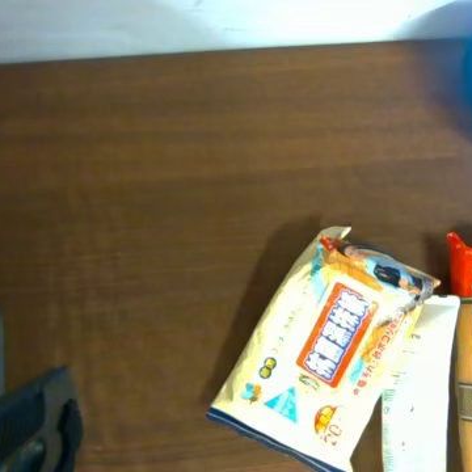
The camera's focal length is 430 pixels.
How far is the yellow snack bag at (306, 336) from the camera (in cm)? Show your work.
Physical size ≈ 11.6 cm
Edge pixels: (264, 316), (385, 373)
Size in the image = √((385 − 264)² + (373 − 316)²) = 134 px
Distance from the camera = focal length × physical size ÷ size in the image = 430 × 11.6 ÷ 134 = 37.2 cm
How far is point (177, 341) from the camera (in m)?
0.40
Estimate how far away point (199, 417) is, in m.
0.39
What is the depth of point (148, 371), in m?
0.40
